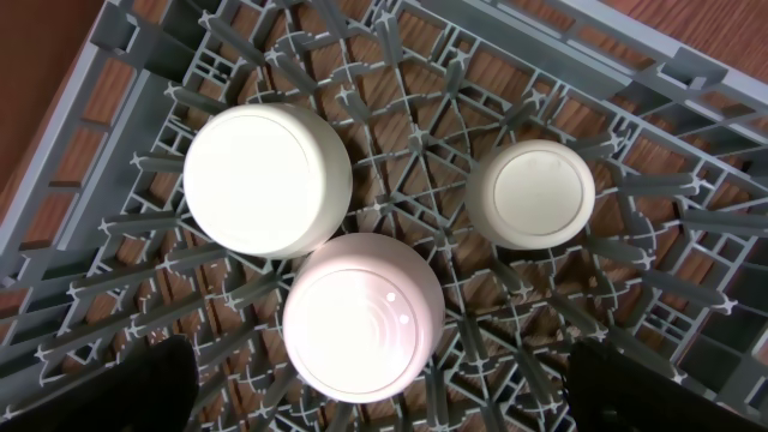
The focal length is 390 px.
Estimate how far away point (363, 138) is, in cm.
33.0
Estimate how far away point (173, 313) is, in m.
0.300
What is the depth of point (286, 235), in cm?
25.4
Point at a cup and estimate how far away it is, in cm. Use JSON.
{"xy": [268, 168], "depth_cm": 25.0}
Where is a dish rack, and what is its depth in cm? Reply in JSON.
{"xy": [249, 48], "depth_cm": 30.9}
